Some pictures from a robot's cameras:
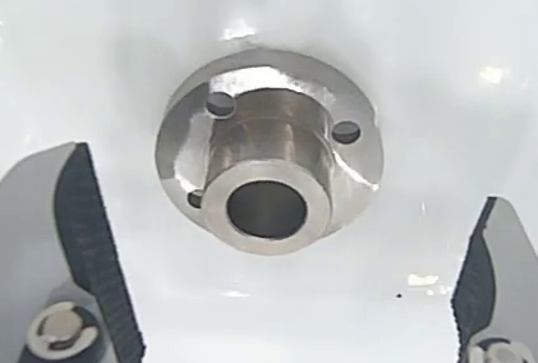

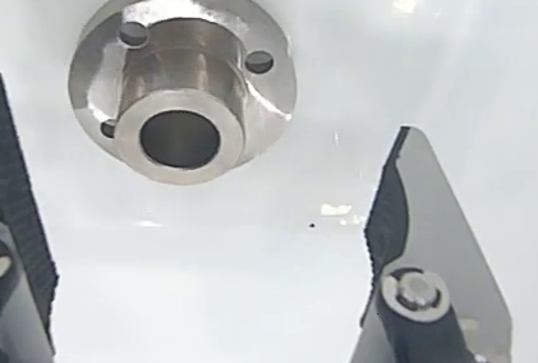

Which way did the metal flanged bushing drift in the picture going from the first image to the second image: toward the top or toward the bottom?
Toward the top.
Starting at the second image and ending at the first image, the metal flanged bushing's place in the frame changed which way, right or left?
Right.
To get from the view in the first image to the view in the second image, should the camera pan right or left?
Right.
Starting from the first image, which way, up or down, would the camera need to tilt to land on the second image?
Down.
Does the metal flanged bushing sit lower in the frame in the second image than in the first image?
No.
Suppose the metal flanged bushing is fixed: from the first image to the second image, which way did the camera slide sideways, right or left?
Right.
